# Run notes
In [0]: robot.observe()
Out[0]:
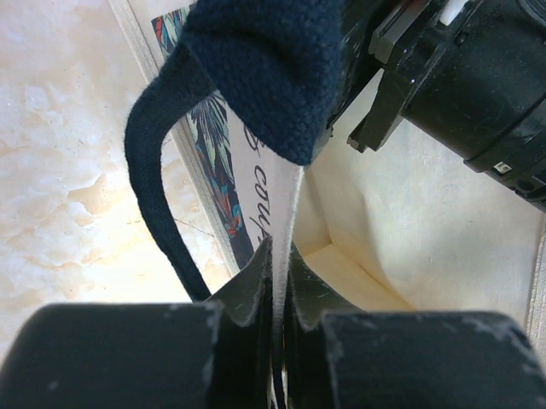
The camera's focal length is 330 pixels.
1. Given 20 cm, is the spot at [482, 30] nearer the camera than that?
yes
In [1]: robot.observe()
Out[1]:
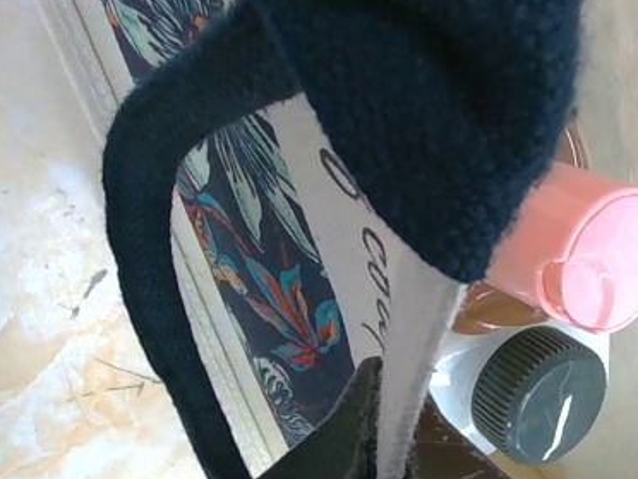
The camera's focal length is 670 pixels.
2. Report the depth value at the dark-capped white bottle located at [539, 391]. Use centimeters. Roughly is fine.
15
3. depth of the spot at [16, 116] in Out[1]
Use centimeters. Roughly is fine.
26
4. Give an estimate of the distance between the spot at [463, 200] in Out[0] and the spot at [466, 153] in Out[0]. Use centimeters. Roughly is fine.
9
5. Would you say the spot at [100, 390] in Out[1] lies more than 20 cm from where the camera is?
yes
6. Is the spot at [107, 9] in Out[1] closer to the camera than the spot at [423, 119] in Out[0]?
no
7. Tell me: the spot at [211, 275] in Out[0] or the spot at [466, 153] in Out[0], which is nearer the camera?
spot at [466, 153] in Out[0]
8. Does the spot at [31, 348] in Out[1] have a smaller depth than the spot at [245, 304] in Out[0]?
no
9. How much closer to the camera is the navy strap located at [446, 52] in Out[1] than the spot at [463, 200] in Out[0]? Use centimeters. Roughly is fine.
15
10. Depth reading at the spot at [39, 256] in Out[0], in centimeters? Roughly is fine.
26
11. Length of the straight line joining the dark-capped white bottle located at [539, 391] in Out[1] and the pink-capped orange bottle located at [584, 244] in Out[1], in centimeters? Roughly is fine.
6
